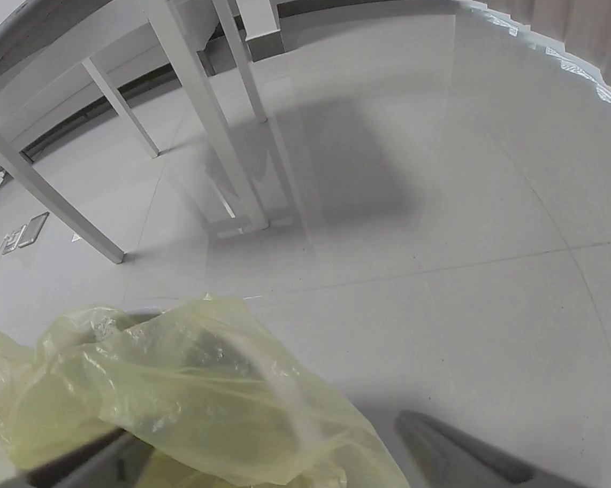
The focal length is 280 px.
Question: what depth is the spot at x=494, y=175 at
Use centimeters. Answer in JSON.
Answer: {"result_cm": 47.3}

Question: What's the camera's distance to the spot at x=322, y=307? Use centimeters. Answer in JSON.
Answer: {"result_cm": 38.7}

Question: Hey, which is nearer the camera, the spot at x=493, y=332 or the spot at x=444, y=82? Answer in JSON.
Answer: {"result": "spot at x=493, y=332"}

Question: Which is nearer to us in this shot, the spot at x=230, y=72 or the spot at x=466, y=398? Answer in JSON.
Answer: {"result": "spot at x=466, y=398"}

